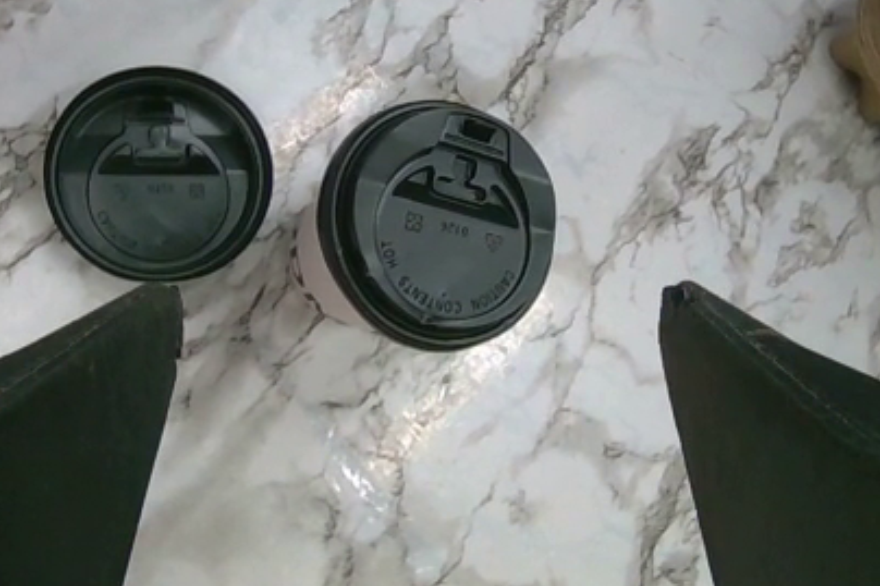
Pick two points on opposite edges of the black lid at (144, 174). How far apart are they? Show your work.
True size ≈ 9.2 cm
Opposite edges: (44, 174), (271, 174)
Size in pixels = 271 - 44 = 227 px
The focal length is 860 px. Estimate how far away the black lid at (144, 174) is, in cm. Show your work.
Distance = focal length · true size / size in pixels = 860 · 9.2 / 227 = 34.9 cm
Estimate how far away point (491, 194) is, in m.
0.304
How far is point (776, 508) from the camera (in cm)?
9.7
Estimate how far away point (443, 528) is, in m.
0.398
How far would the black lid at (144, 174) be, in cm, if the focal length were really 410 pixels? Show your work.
Distance = focal length · true size / size in pixels = 410 · 9.2 / 227 = 16.6 cm
